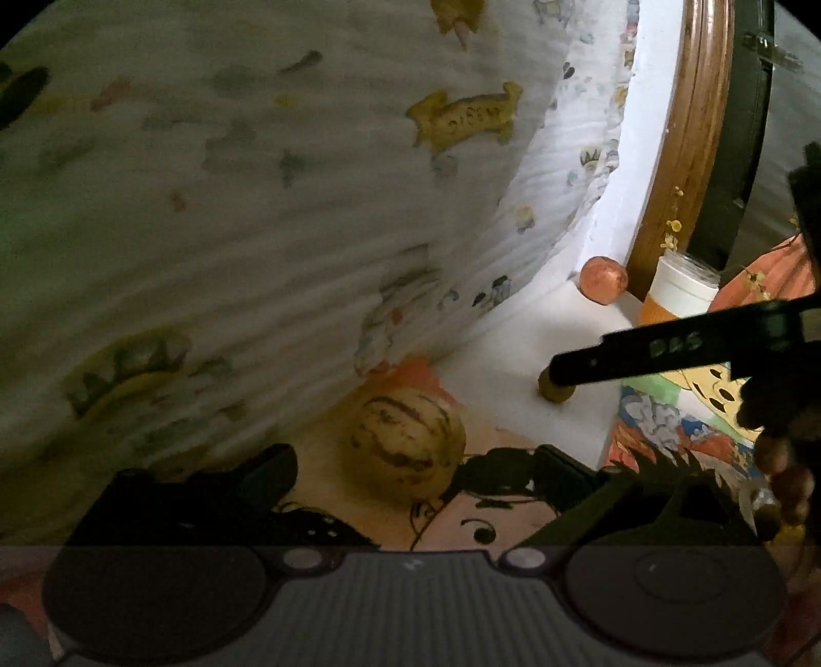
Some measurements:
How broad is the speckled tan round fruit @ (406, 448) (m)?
0.048 meters
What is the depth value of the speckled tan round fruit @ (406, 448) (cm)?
14.2 centimeters
